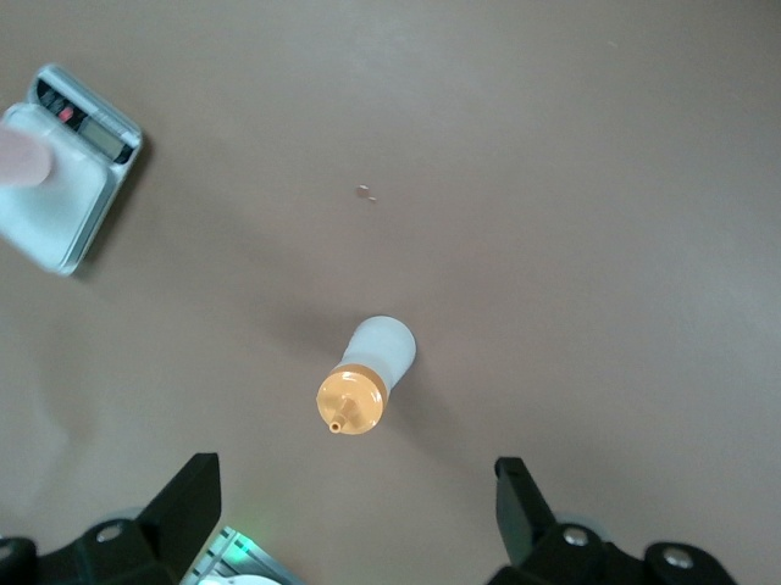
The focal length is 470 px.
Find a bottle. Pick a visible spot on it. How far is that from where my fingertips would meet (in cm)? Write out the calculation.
Where the fingertips would meet: at (362, 466), depth ≈ 16.4 cm
Bottle: at (356, 389), depth ≈ 36.6 cm
Ahead = object depth - fingertip depth = 36.6 - 16.4 = 20.2 cm
Right of the fingertips ≈ -1.8 cm
Down from the fingertips ≈ 1.4 cm
Total distance = sqrt(ahead^2 + right^2 + down^2) = sqrt(20.2^2 + (-1.8)^2 + 1.4^2) = 20.3 cm
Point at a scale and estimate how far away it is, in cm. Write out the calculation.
Position in the image: (53, 218)
Opposite edges: (12, 243), (93, 93)
Size in the image = sqrt((93 - 12)^2 + (243 - 93)^2) = 170 px
Physical size ≈ 20.2 cm
Distance from the camera = focal length * physical size / size in the image = 470 * 20.2 / 170 = 55.8 cm
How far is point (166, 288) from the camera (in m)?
0.564
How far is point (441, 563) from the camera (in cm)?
55.4
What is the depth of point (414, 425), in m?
0.533
